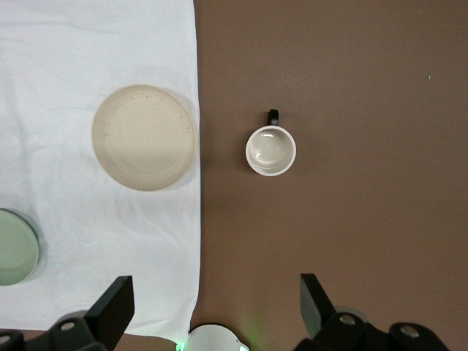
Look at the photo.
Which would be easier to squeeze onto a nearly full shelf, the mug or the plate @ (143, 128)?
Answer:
The mug
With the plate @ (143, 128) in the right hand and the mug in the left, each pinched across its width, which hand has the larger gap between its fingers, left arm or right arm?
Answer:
Right arm
